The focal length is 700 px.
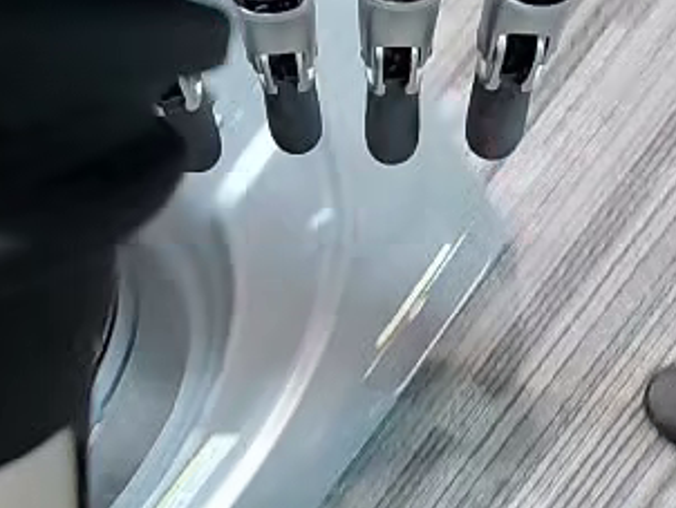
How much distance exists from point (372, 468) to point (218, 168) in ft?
1.173

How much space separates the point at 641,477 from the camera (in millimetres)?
526

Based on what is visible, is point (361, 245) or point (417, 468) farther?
point (417, 468)

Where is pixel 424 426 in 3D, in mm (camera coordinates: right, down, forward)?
(69, 140, 574)

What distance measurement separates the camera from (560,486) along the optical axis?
53.9 cm

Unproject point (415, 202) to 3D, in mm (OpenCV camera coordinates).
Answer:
(49, -33, 447)

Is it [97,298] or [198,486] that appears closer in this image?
[97,298]

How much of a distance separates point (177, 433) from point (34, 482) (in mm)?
324

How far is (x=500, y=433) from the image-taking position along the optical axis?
0.557m

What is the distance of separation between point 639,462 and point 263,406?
29.3 centimetres

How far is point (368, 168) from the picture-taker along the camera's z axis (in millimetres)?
372

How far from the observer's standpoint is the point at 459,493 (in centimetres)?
55.7

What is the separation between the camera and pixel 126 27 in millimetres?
64

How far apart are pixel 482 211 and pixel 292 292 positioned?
0.758 ft

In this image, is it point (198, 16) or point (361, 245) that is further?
point (361, 245)

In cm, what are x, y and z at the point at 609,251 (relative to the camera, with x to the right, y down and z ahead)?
(21.7, -0.2, 56.1)

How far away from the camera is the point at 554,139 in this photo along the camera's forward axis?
1.942 feet

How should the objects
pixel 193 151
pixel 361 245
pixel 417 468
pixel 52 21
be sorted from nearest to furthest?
pixel 52 21
pixel 193 151
pixel 361 245
pixel 417 468

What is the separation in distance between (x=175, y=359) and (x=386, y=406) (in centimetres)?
26.5

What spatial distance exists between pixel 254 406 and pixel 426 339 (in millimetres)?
199

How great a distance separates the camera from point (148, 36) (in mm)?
66

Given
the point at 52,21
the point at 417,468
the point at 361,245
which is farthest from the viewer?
the point at 417,468

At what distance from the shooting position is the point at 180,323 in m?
0.346
